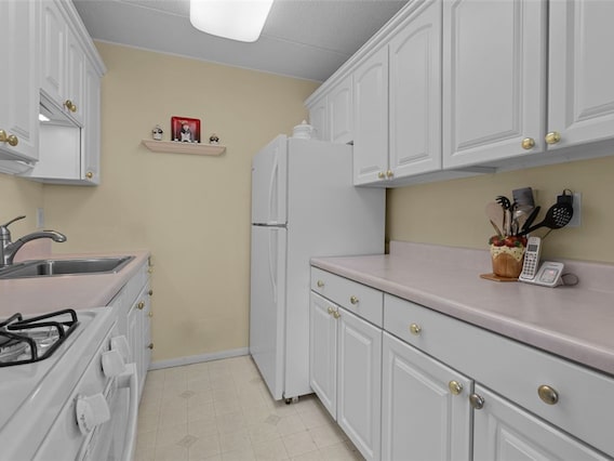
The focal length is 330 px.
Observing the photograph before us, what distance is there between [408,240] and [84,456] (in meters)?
1.91

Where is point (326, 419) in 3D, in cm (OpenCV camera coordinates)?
(12, 108, 186)

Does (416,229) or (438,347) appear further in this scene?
(416,229)

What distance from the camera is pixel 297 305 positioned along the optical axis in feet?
6.47

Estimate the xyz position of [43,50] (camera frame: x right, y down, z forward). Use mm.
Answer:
(-1156, -792, 1449)

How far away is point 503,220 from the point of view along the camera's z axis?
1.42 m

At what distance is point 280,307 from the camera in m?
1.96

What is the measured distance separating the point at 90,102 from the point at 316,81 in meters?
1.79

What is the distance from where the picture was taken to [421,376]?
108 centimetres

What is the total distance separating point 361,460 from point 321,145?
66.7 inches

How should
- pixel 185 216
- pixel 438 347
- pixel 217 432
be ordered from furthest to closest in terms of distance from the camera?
1. pixel 185 216
2. pixel 217 432
3. pixel 438 347

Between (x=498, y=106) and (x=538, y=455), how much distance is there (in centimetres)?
106

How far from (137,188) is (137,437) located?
1.62 m

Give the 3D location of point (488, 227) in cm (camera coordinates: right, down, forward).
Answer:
(89, -1, 158)

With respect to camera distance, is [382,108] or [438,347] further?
[382,108]

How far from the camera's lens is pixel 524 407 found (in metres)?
0.75

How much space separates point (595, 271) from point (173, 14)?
2546mm

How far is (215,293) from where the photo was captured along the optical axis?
2.67 m

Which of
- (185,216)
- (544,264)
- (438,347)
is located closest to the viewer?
(438,347)

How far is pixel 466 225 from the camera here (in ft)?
5.60

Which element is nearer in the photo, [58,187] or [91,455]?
[91,455]

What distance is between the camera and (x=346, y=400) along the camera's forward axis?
5.11 ft

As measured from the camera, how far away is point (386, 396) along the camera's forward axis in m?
1.26
